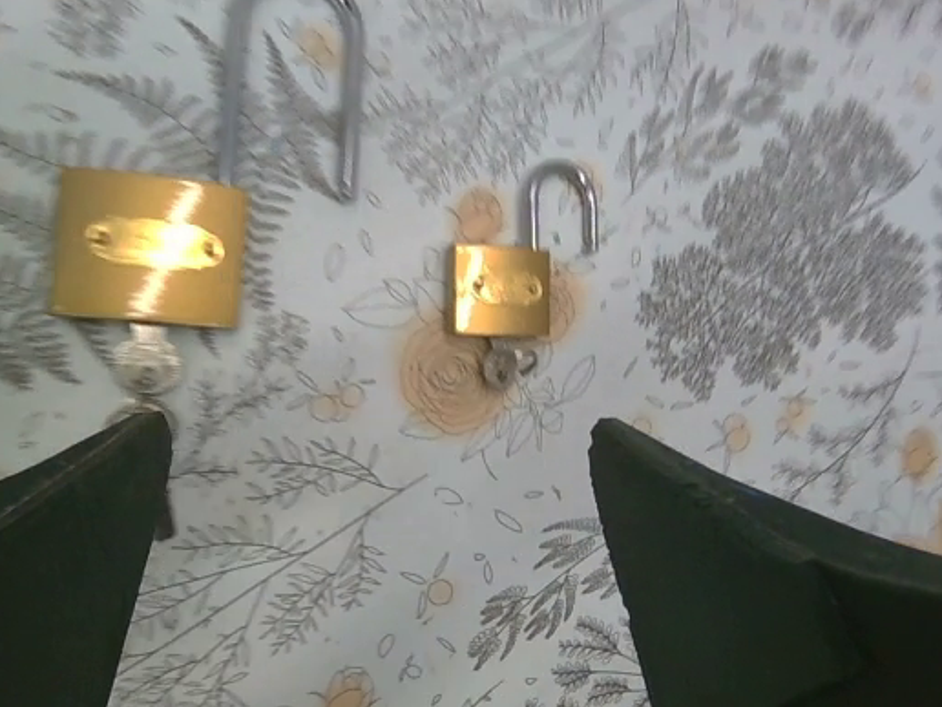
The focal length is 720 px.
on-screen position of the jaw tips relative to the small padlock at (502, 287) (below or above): below
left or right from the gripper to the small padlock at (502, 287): right
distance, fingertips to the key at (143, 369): 10.4 centimetres
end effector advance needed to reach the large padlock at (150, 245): 8.0 centimetres
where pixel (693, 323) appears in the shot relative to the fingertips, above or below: above
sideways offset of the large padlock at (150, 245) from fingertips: left by 7.0 centimetres
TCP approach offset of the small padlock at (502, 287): 9.4 centimetres
